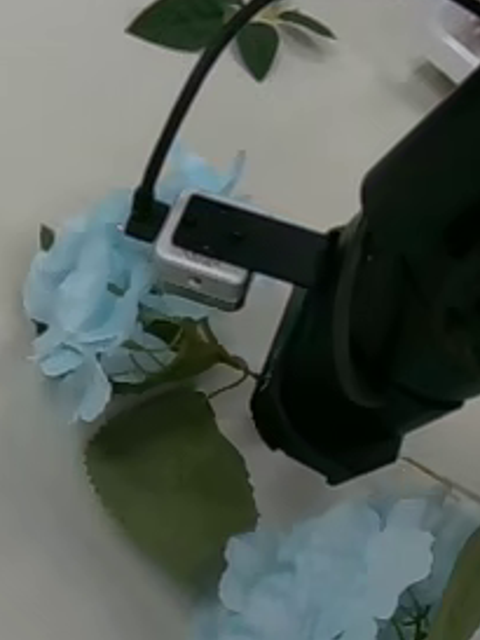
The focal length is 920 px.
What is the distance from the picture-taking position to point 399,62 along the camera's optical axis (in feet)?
2.40

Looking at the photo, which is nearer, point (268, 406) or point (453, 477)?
point (268, 406)

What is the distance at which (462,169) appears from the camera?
289 mm

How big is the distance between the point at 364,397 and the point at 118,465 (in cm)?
13.1

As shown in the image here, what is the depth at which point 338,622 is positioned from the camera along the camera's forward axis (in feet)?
1.12

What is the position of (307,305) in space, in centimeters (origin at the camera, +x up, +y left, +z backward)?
(0.5, -2.7, -37.6)

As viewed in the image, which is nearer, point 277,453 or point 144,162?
point 277,453

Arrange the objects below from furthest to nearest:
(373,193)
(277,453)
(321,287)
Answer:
(277,453) > (321,287) > (373,193)

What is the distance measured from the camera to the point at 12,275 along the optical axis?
473mm

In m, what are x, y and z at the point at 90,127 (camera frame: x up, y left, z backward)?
(0.115, 0.091, -0.559)

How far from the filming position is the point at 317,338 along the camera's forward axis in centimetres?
36.8

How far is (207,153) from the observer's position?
23.02 inches

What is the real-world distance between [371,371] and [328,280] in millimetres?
40

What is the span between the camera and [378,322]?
1.103 feet

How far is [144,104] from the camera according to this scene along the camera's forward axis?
0.59 metres

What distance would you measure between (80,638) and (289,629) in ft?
0.31

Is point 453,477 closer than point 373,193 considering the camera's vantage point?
No

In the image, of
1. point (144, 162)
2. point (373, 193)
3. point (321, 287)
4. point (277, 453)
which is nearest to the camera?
point (373, 193)

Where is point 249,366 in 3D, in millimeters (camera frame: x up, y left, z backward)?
(-26, -5, -499)

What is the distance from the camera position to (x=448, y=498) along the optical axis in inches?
19.17

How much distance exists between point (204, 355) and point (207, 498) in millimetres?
68

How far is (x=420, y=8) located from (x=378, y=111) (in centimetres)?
15.8

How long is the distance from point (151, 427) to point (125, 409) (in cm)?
1.6
